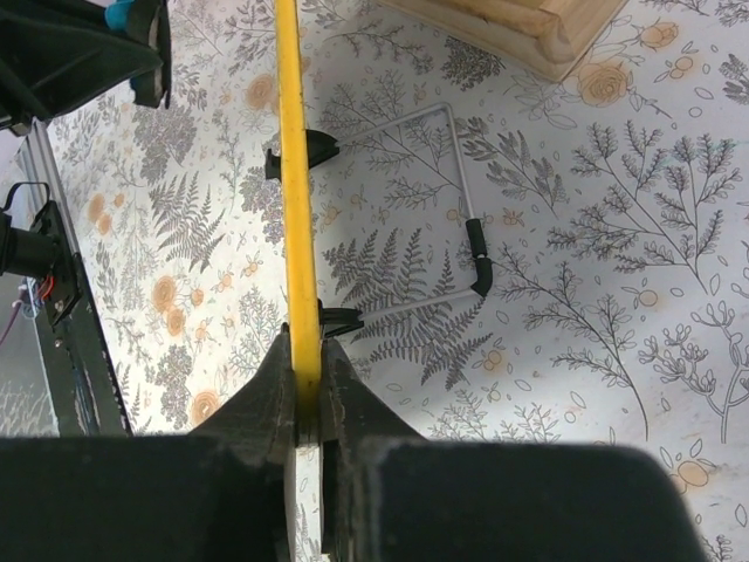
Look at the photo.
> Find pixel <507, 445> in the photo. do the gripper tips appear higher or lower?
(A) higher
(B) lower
(A)
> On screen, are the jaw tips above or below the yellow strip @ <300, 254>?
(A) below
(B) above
(A)
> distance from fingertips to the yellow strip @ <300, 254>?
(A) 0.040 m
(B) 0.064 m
(A)
